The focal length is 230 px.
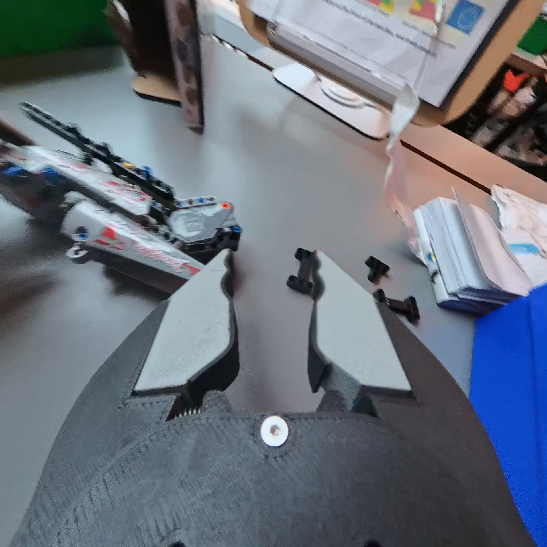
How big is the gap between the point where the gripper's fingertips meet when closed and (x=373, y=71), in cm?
31.1

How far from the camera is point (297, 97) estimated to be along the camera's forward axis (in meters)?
0.390

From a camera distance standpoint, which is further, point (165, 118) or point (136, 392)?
point (165, 118)

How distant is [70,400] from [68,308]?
0.057 m

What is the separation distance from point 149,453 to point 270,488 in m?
0.025

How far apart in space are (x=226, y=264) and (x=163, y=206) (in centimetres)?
9.0

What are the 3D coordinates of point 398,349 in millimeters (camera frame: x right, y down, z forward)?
(40, 24, 73)

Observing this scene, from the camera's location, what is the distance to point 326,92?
407mm

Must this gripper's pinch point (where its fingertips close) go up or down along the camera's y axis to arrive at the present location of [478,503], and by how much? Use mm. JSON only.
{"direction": "down", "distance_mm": 57}

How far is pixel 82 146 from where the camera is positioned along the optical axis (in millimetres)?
163

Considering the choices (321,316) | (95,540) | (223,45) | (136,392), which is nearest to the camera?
(95,540)

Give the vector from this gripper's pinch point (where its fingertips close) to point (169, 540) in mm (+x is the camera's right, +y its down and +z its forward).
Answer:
(-16, 57, -116)

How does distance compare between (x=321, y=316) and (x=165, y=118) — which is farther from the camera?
(x=165, y=118)

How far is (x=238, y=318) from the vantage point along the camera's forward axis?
174 millimetres

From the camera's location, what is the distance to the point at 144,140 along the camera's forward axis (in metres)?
0.249

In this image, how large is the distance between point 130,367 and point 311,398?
127mm

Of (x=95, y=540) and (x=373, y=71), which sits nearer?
(x=95, y=540)

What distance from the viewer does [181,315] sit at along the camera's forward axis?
8.5 cm

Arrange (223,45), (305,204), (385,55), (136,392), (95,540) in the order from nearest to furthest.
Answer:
(95,540) < (136,392) < (305,204) < (385,55) < (223,45)

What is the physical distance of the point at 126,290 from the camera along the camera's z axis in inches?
6.50

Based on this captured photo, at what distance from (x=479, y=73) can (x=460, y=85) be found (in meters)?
0.020

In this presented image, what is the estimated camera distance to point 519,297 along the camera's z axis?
205mm

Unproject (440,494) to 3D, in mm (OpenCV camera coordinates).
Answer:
(30, 40, 41)

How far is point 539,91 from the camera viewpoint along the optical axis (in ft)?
4.029

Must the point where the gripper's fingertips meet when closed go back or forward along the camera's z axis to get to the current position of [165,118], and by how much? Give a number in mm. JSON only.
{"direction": "forward", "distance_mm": 123}

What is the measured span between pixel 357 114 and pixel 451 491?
49.1 centimetres

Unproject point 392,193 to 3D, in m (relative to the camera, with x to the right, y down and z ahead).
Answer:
(0.111, -0.075, 0.214)
